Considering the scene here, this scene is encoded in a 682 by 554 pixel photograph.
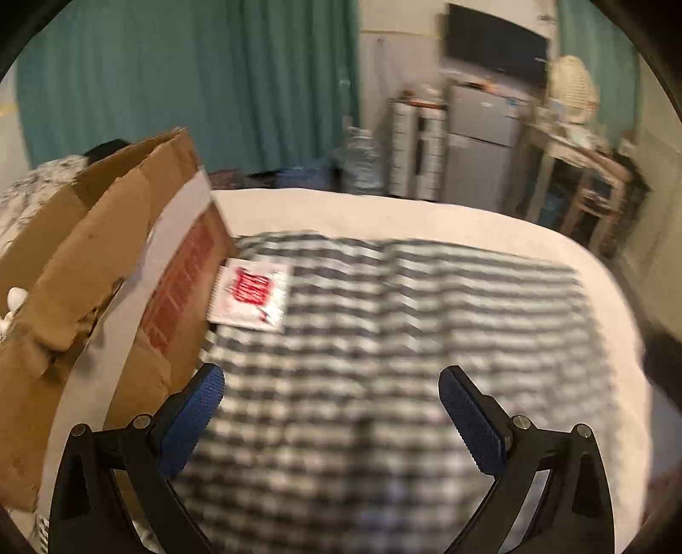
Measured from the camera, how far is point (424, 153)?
1216 mm

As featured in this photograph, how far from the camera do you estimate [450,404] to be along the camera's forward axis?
0.301ft

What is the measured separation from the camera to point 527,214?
4.300 ft

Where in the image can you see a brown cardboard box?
(107, 239)

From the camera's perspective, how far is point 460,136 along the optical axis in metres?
1.090

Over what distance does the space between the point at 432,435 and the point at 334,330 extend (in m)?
0.097

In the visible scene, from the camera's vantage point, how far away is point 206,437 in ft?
0.440

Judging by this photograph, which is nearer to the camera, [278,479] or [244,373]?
[278,479]

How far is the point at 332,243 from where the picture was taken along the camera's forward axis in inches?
8.65

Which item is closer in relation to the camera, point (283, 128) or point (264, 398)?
point (264, 398)

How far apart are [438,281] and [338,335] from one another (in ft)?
0.311

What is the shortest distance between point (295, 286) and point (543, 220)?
6.105 feet

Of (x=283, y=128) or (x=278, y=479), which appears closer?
(x=278, y=479)

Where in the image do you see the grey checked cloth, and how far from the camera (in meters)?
[384, 341], 0.176 meters

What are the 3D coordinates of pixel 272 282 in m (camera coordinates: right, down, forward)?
(-0.046, -0.008, 0.202)

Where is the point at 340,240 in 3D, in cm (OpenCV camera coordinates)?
(0.8, -4.4, 22.2)

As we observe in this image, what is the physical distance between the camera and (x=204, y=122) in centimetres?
130.4

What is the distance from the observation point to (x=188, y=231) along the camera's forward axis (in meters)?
0.147

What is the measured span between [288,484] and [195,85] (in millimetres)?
1874
